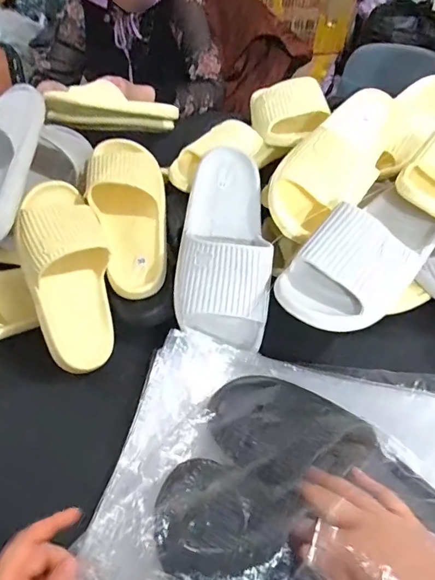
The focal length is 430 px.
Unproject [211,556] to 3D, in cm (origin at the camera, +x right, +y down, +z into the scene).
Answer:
(-0.4, 19.3, 31.3)

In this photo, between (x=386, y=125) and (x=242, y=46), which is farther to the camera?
(x=242, y=46)

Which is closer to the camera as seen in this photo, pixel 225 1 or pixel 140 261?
pixel 140 261

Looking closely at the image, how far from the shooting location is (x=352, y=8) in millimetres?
2107

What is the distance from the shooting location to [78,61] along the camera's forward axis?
1175mm

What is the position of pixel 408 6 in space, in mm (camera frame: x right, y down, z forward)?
(888, -1318, 2020)

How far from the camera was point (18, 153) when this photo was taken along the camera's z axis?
0.52 m

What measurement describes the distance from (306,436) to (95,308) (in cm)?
30.3

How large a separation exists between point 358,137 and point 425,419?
351 mm

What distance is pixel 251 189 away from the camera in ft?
1.85

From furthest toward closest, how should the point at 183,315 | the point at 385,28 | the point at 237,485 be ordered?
the point at 385,28
the point at 183,315
the point at 237,485

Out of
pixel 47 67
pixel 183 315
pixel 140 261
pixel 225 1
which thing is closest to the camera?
pixel 183 315

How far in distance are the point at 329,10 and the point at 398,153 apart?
1890 millimetres

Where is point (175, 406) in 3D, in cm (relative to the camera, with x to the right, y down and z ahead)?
(-4.5, 12.4, 46.4)

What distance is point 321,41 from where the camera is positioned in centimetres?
213.8

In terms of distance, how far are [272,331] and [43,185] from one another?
1.113 ft

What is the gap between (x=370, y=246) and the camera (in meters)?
0.47

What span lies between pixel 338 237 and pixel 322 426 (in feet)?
0.66

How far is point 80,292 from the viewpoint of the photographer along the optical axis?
0.54 m

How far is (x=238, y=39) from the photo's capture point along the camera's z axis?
1448 mm

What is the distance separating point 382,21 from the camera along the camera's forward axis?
1993 mm

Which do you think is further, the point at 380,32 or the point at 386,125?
the point at 380,32

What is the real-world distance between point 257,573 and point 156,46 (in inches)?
46.41
